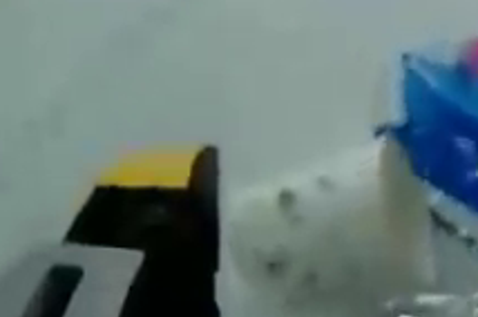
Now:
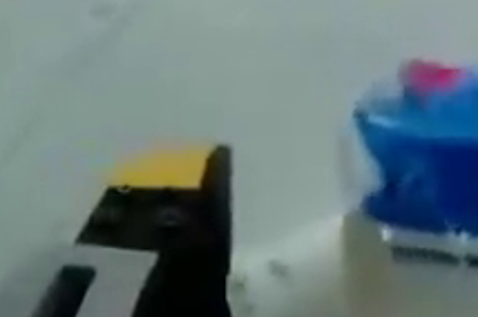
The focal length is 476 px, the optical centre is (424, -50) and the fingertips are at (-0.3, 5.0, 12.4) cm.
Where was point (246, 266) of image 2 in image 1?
[294, 184]
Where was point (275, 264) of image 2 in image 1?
[323, 179]
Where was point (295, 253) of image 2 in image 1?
[341, 168]
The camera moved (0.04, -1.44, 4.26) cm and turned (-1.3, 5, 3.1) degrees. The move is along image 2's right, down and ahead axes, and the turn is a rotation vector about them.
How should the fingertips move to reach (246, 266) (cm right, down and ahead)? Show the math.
Match in image 1: (294, 184)
Lens distortion: too large to triangulate
Estimated depth: about 13.1 cm
Right of the camera: about -6.2 cm
Down from the camera: about 11.1 cm
From the fingertips = (right, down, depth) - fingertips = (-6.2, 11.1, 13.1) - (-0.3, 5.0, 12.4) = (-5.9, 6.1, 0.7) cm
If I closed now, would that point be between the fingertips? no
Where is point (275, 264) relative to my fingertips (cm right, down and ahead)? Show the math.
Match in image 1: (323, 179)
Lens distortion: too large to triangulate
Estimated depth: about 13.0 cm
Right of the camera: about -5.1 cm
Down from the camera: about 10.7 cm
From the fingertips = (right, down, depth) - fingertips = (-5.1, 10.7, 13.0) - (-0.3, 5.0, 12.4) = (-4.8, 5.7, 0.6) cm
If I closed now, would that point be between the fingertips? no
